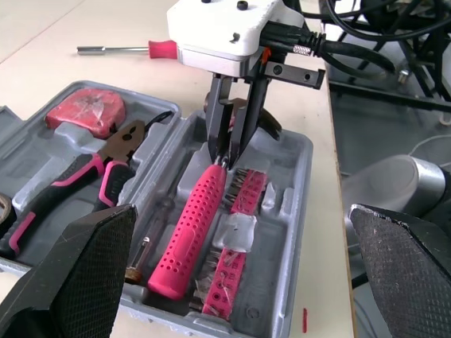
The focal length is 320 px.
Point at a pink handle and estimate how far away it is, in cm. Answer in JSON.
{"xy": [169, 278], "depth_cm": 18.2}
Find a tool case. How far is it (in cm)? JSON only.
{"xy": [28, 154], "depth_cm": 25.3}
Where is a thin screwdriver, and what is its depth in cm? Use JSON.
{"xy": [159, 49], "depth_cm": 38.3}
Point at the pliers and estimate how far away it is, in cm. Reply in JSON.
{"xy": [109, 162], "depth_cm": 23.7}
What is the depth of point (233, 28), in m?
0.156
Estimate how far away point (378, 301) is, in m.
0.086
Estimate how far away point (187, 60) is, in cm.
17.4
